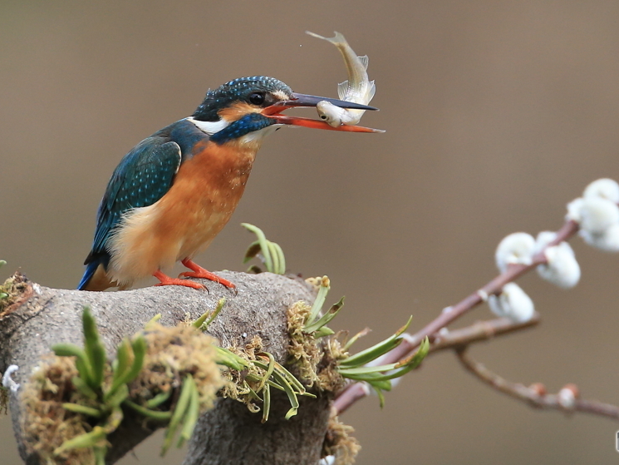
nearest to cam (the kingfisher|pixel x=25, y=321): pixel x=25, y=321
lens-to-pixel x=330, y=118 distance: 38.9 cm
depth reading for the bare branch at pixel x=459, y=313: 40.3 cm
